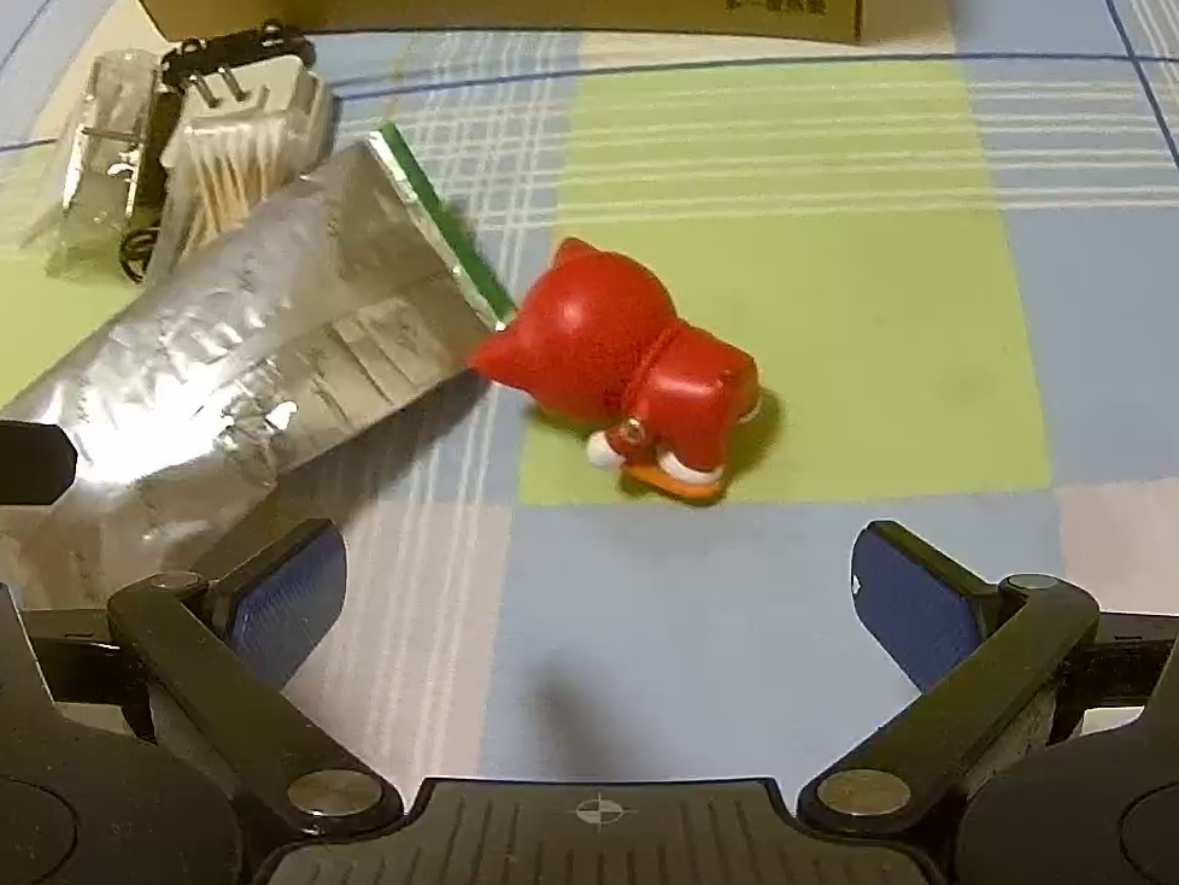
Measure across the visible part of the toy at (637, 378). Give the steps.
Actual size ≈ 6.4 cm
Endpoints: (528, 292), (727, 450)
Size in pixels = √((727 - 528)² + (450 - 292)²) = 254 px
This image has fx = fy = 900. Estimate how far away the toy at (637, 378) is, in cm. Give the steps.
Distance from the camera = focal length · actual size / size in pixels = 900 · 6.4 / 254 = 22.7 cm
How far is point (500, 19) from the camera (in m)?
0.346
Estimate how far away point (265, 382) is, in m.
0.225
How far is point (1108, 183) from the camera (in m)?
0.265
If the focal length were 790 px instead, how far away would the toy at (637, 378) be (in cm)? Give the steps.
Distance from the camera = focal length · actual size / size in pixels = 790 · 6.4 / 254 = 19.9 cm
